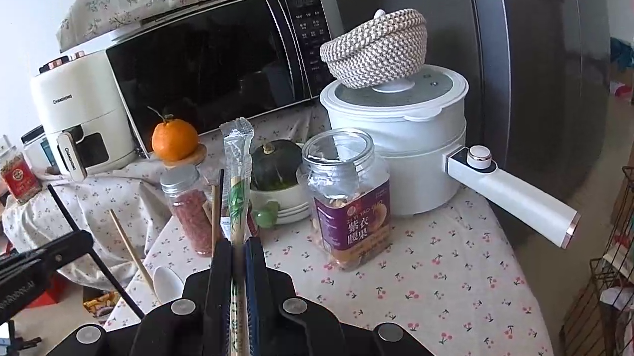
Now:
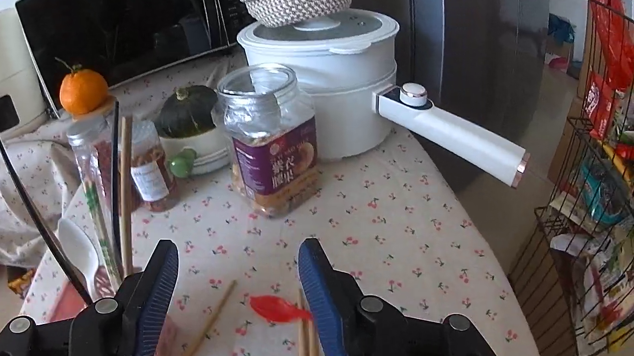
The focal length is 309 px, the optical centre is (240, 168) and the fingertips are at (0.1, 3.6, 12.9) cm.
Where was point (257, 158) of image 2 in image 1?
[335, 218]
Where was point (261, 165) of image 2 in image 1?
[338, 224]
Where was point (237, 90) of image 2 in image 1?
[320, 153]
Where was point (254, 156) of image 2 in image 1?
[333, 216]
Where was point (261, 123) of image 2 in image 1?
[340, 187]
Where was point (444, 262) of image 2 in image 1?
[493, 318]
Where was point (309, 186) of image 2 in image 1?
[381, 242]
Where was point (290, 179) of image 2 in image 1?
[363, 236]
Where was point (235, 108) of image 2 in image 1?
[318, 172]
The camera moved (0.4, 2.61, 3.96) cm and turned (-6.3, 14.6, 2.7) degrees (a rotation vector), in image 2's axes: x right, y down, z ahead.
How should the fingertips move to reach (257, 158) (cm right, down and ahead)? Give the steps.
In image 1: (335, 218)
Lens distortion: too large to triangulate
Depth ≈ 31.5 cm
Right of the camera = (x − centre x) × depth / focal length = (257 − 240) × 31.5 / 309 = 1.7 cm
Down from the camera = (y − centre y) × depth / focal length = (158 − 168) × 31.5 / 309 = -1.0 cm
Offset = (right, down, depth) − fingertips = (1.7, -1.0, 31.5) − (0.1, 3.6, 12.9) = (1.6, -4.6, 18.6) cm
Would closing now pinch that exact spot? no
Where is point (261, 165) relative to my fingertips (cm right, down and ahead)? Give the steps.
In image 1: (338, 224)
Lens distortion: too large to triangulate
Depth ≈ 32.0 cm
Right of the camera = (x − centre x) × depth / focal length = (261 − 240) × 32.0 / 309 = 2.2 cm
Down from the camera = (y − centre y) × depth / focal length = (165 − 168) × 32.0 / 309 = -0.3 cm
Offset = (right, down, depth) − fingertips = (2.2, -0.3, 32.0) − (0.1, 3.6, 12.9) = (2.1, -3.9, 19.1) cm
Would closing now pinch that exact spot? no
